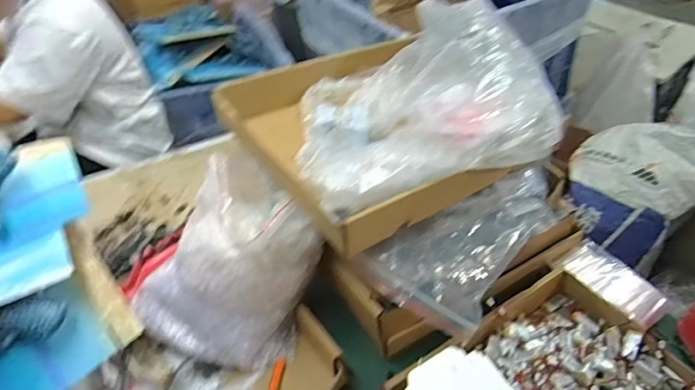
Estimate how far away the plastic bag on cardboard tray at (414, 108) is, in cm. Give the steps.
Endpoints: (297, 163), (553, 89)
Actual span ≈ 38.4 cm
Span in pixels = sqrt((553 - 297)^2 + (163 - 89)^2) = 266 px
Focal length ≈ 490 px
Distance from the camera = focal length * actual span / span in pixels = 490 * 38.4 / 266 = 70.7 cm
